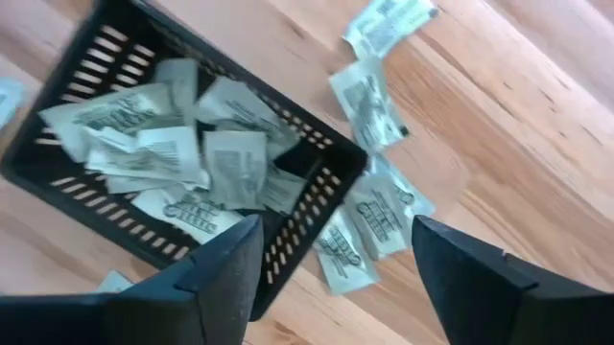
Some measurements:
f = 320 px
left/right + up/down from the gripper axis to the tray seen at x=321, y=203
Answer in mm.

Left: 5 millimetres, then down: 24 millimetres.

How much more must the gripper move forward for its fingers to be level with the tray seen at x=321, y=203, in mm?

68 millimetres.

